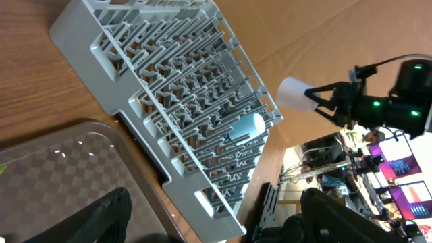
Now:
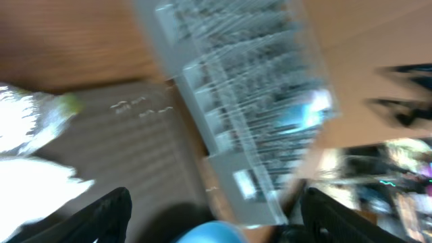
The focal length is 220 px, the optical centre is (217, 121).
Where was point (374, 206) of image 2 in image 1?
[340, 191]
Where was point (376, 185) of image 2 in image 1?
[336, 172]
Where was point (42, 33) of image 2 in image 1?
out of view
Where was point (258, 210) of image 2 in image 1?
[223, 224]
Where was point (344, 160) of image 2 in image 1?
[305, 155]
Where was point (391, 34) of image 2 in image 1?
[313, 42]
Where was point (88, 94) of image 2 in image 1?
[28, 144]
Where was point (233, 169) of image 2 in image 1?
[193, 188]
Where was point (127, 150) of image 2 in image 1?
[80, 193]
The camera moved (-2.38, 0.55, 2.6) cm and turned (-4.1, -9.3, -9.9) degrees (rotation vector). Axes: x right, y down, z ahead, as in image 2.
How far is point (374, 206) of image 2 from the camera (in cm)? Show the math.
Same point in image 1: (340, 191)
Lens distortion: small
Corrected for the turn = (340, 191) rotated by (4.1, 9.3, 9.9) degrees = (373, 205)
Parallax in x = 373 - 374 = -1 px, too small to triangulate
Depth ≈ 249.8 cm
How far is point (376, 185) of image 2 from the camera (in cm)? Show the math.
Same point in image 1: (336, 172)
Lens distortion: small
Corrected for the turn = (336, 172) rotated by (4.1, 9.3, 9.9) degrees = (373, 185)
Parallax in x = 373 - 376 = -3 px, too small to triangulate
Depth ≈ 253.3 cm
